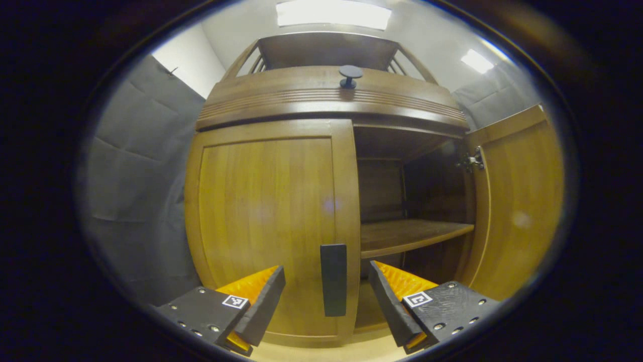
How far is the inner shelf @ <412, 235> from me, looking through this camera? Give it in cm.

approximately 27.6 cm

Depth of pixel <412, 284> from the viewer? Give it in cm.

approximately 8.6 cm

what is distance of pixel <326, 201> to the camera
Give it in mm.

approximately 213 mm

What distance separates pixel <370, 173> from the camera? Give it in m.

approximately 0.585 m

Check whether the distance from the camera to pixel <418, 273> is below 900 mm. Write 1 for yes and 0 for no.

1

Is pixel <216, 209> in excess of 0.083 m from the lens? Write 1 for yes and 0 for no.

1

